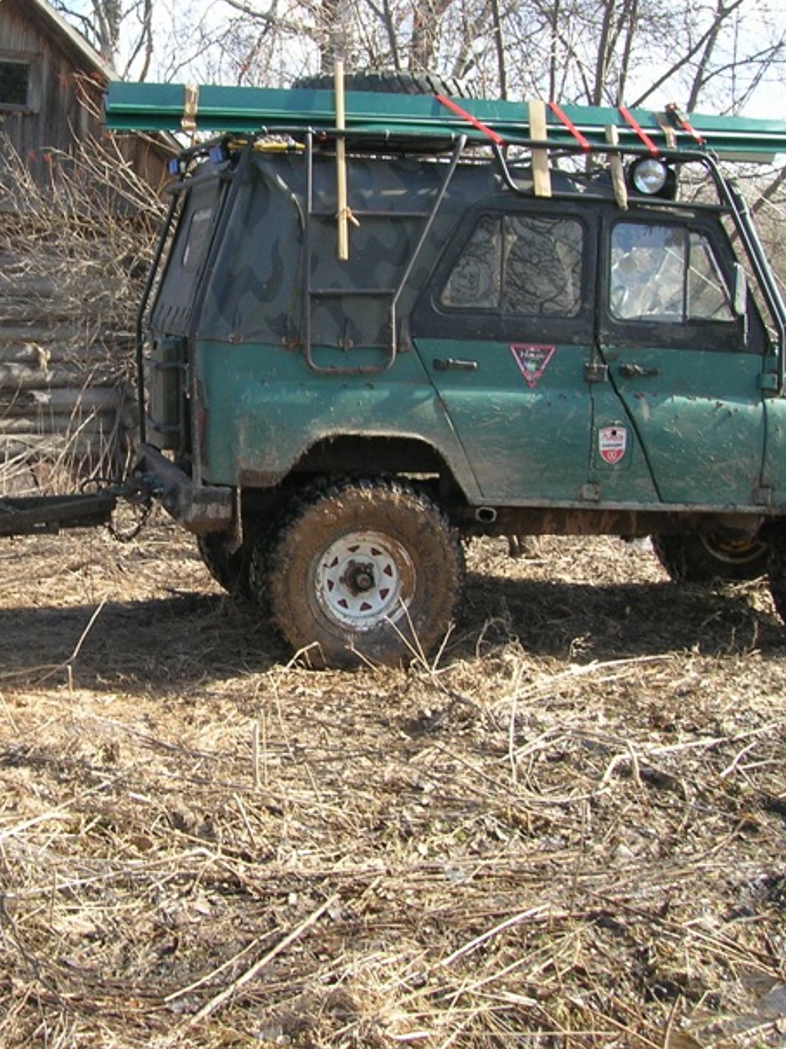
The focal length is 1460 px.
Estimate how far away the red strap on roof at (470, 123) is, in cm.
636.3
